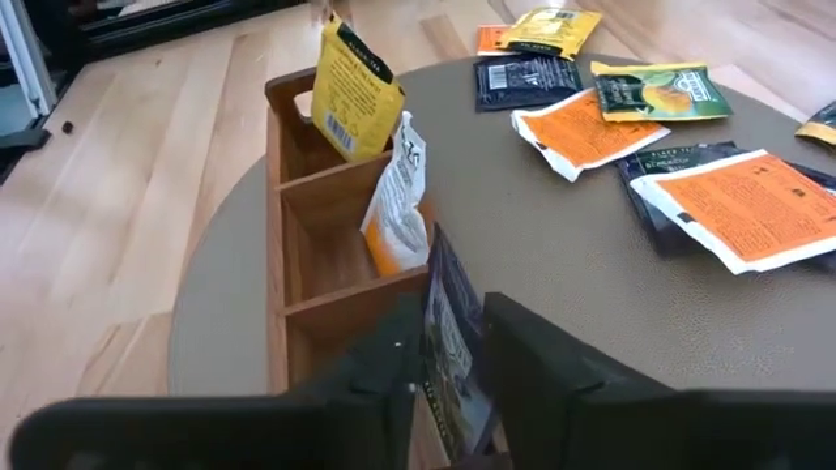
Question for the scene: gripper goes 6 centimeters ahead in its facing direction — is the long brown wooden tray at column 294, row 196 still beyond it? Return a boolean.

true

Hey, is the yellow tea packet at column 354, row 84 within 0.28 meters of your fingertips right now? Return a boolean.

true

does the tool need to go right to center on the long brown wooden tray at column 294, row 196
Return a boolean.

false

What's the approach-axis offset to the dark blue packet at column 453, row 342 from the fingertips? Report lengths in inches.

Something like 0.2 inches.

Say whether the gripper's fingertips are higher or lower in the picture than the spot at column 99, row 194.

In the picture, the gripper's fingertips appear lower than the spot at column 99, row 194.

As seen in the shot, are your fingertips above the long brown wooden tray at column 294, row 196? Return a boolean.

False.

